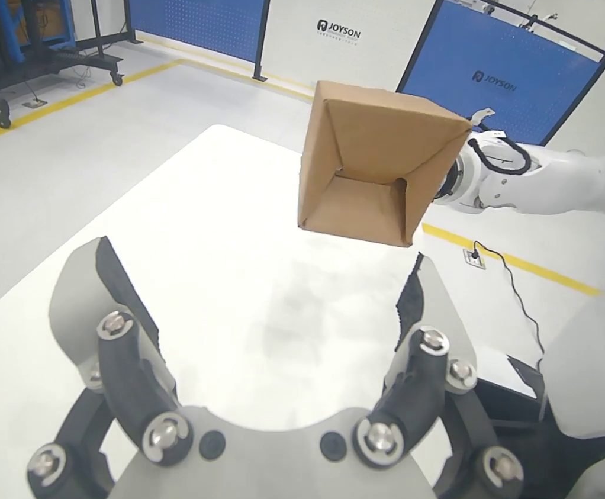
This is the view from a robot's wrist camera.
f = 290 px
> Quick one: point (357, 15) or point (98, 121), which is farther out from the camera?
Point (357, 15)
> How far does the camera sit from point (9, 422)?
About 23.3 centimetres
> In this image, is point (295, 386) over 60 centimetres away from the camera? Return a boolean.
False
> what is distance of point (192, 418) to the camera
About 6.1 centimetres
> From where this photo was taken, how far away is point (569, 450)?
About 58.2 centimetres
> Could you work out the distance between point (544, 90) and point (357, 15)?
About 177.9 centimetres
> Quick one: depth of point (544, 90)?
About 249.8 centimetres
